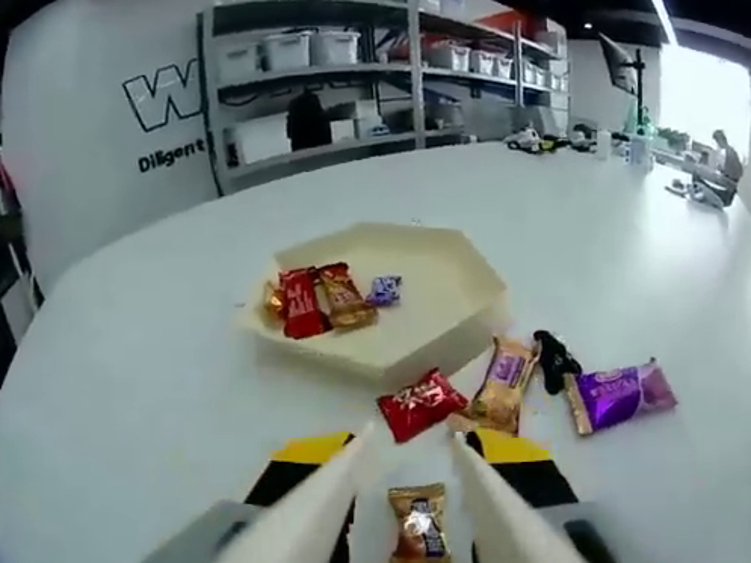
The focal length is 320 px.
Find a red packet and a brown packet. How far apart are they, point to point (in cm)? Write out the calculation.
Red packet: at (429, 399), depth ≈ 16.8 cm
Brown packet: at (420, 550), depth ≈ 10.0 cm
Offset in the image plane ≈ 4.8 cm
Depth offset = 16.8 - 10.0 = 6.8 cm
Distance = sqrt(offset in the image plane^2 + depth offset^2) = sqrt(4.8^2 + 6.8^2) = 8.3 cm
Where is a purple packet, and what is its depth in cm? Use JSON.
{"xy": [605, 397], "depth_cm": 15.0}
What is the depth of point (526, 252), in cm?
33.4
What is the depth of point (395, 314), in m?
0.244
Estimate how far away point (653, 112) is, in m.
3.186
